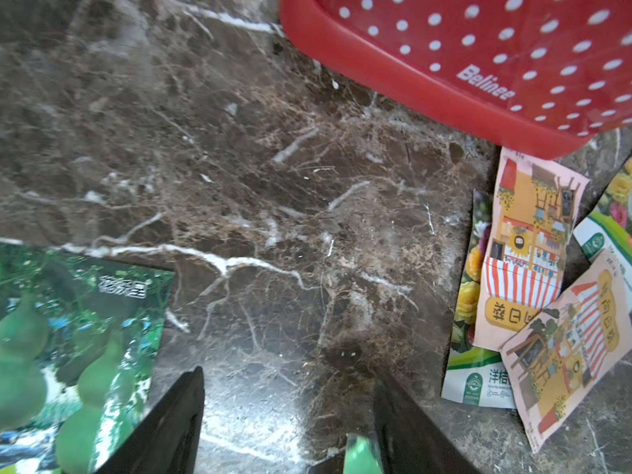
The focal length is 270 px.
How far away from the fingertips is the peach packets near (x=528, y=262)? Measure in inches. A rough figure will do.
10 inches
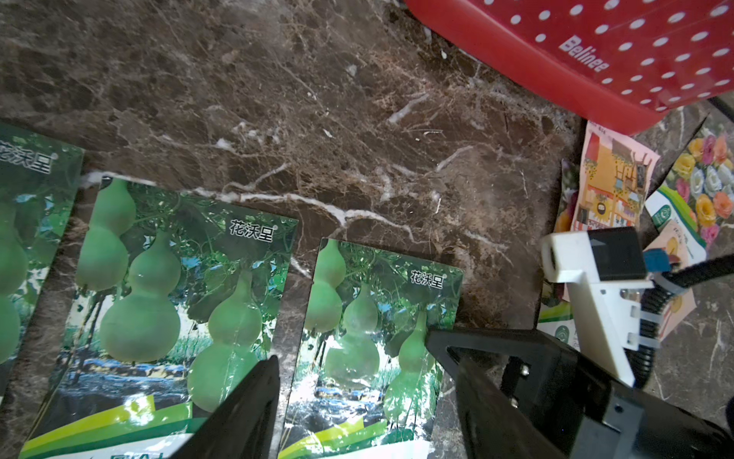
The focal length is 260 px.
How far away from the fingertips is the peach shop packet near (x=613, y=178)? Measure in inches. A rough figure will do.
13 inches
